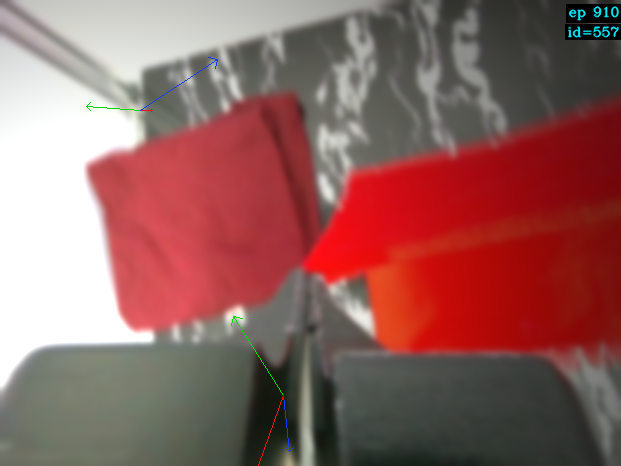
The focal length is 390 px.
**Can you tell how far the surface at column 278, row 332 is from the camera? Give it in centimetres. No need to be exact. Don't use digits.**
Nine centimetres.

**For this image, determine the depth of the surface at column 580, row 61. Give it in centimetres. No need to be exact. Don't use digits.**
Thirty-seven centimetres.

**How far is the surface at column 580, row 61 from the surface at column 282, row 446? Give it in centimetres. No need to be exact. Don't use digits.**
Forty-five centimetres.

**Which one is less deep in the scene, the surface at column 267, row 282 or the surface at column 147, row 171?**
The surface at column 267, row 282.

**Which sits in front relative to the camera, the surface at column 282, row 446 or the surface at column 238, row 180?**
The surface at column 282, row 446.

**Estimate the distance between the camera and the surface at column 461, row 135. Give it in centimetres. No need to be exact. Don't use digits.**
Thirty-nine centimetres.

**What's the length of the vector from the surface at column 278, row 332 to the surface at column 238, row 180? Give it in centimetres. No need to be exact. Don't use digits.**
Thirty-three centimetres.

